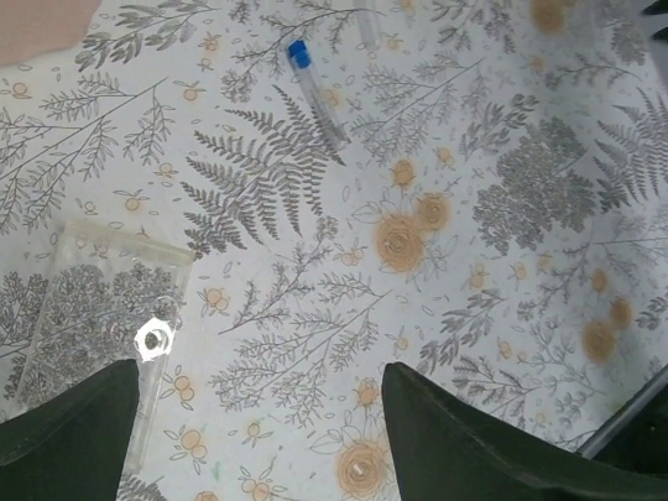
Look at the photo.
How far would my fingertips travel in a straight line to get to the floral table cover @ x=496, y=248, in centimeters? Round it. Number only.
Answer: 36
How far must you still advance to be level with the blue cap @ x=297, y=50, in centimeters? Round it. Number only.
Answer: 31
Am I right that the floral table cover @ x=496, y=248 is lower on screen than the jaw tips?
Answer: no
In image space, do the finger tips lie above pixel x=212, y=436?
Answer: yes
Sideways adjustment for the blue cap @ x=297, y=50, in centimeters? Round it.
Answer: right 2
